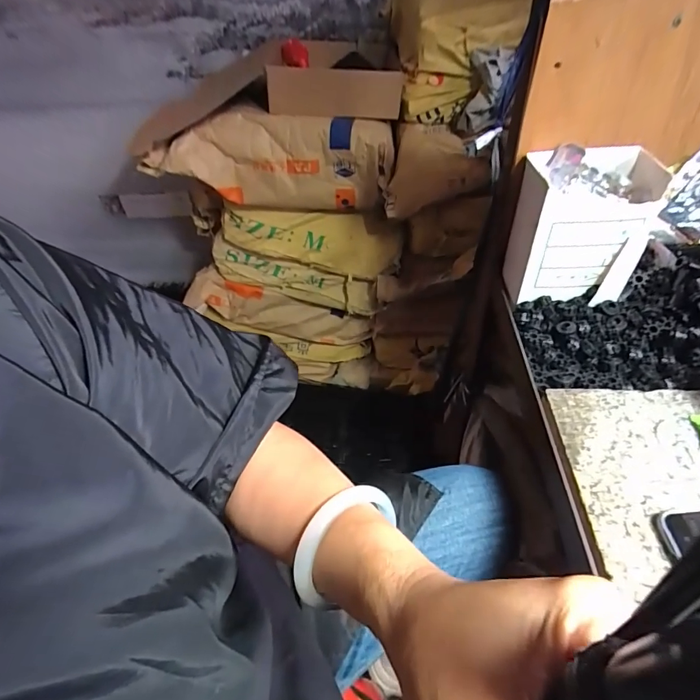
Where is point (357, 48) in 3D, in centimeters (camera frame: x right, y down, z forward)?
(1.9, -79.3, 110.9)

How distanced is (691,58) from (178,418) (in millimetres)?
550

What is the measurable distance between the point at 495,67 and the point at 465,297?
490 mm

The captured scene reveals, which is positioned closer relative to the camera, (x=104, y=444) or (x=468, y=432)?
(x=104, y=444)

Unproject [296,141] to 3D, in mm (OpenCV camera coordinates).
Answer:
(-111, -431, 871)

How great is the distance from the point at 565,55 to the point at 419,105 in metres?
0.588

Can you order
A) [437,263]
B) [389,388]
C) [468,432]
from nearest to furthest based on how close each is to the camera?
[468,432], [437,263], [389,388]

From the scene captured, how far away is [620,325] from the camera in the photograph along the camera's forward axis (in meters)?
0.452

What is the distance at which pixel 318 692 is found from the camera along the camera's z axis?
1.024 feet

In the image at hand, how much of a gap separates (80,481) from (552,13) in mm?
496

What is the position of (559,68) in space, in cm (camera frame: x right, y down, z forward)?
(20.1, -26.9, 40.4)

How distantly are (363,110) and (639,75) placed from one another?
0.606 m

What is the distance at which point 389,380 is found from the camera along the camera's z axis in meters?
1.348

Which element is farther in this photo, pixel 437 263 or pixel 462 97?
pixel 437 263

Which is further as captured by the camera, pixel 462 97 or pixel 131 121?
pixel 131 121

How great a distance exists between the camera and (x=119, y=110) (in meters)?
1.399

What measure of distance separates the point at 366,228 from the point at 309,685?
922mm

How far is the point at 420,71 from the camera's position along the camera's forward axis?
874 millimetres

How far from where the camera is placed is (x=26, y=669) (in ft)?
0.460

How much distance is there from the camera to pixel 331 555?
0.209m

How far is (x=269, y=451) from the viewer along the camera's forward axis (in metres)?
0.281

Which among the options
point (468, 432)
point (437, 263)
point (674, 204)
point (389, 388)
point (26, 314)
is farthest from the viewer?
point (389, 388)

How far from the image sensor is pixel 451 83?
2.795 ft
